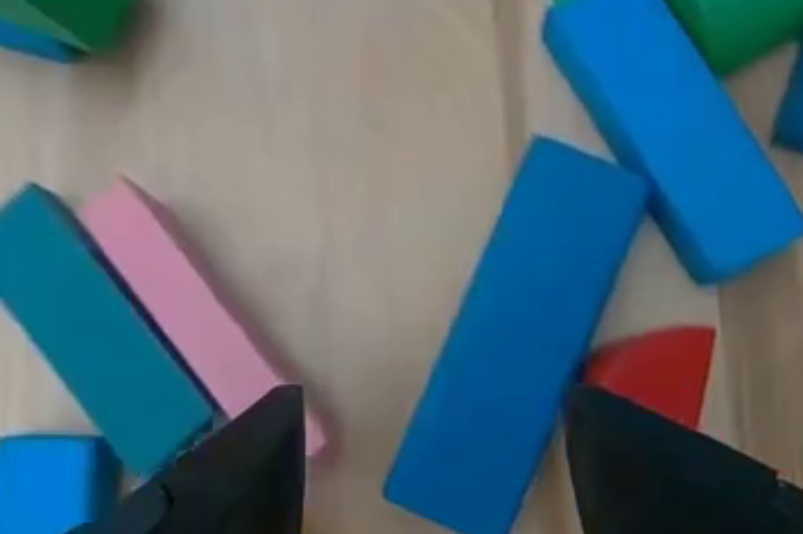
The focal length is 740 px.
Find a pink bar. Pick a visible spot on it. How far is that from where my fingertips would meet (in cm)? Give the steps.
Where the fingertips would meet: at (431, 433), depth ~ 11.0 cm
Pink bar: at (200, 315), depth ~ 15.8 cm
Ahead = object depth - fingertip depth = 15.8 - 11.0 = 4.8 cm
Right of the fingertips ~ -4.5 cm
Down from the fingertips ~ -1.7 cm
Distance = sqrt(ahead**2 + right**2 + down**2) = sqrt(4.8**2 + (-4.5)**2 + (-1.7)**2) = 6.8 cm
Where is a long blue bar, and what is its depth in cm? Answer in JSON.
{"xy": [519, 342], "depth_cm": 16.2}
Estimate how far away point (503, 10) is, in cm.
18.7
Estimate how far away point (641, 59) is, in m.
0.168
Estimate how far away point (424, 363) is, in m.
0.178
